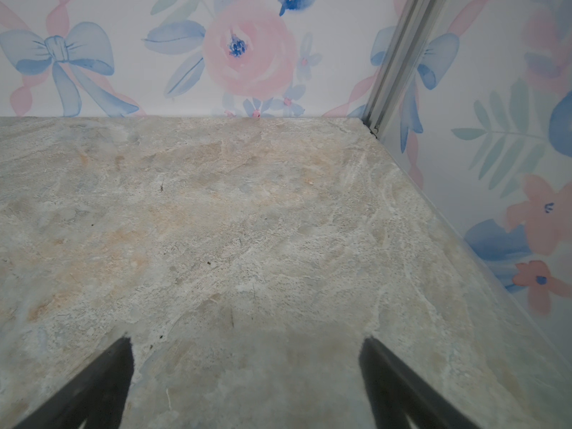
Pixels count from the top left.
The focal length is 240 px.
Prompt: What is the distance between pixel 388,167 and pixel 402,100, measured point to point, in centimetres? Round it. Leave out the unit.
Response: 15

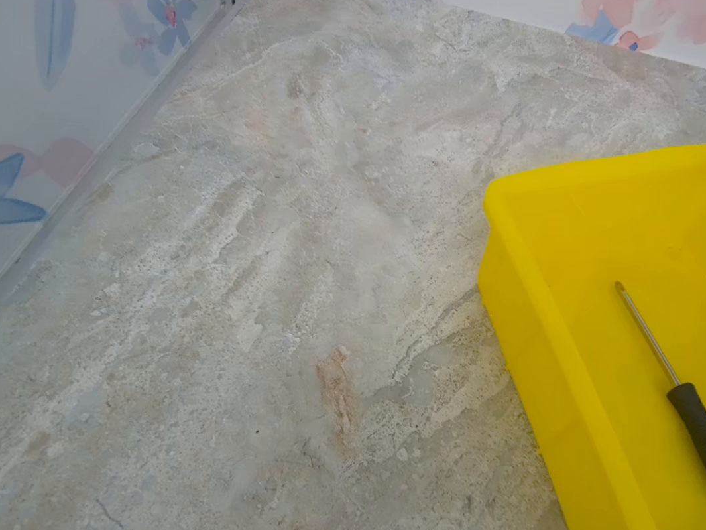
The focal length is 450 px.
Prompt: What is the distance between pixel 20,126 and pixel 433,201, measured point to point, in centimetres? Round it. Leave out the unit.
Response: 30

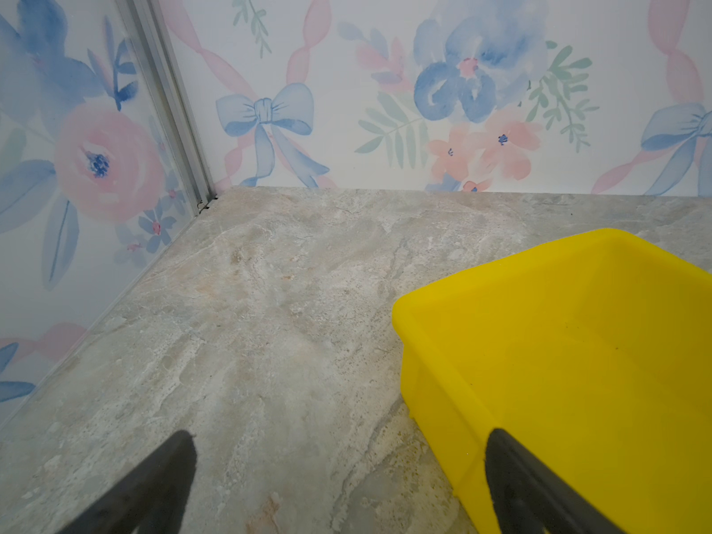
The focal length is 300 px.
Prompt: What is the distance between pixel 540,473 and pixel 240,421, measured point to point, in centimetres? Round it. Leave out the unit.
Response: 18

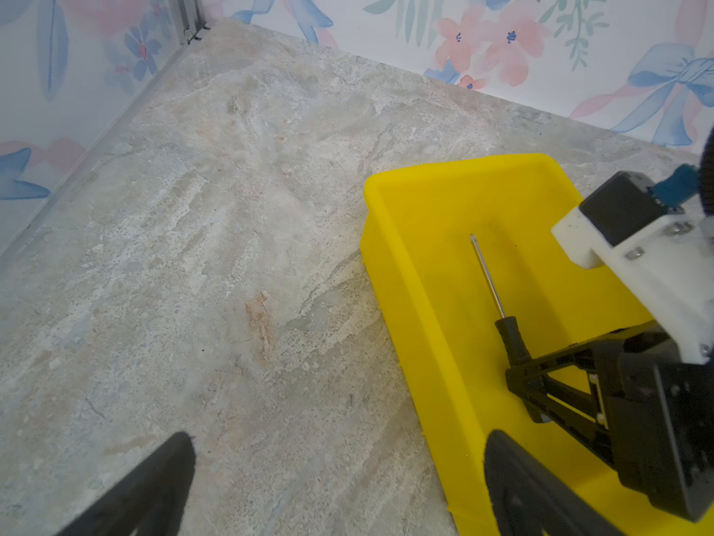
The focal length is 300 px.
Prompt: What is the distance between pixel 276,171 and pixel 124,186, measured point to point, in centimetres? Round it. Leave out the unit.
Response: 14

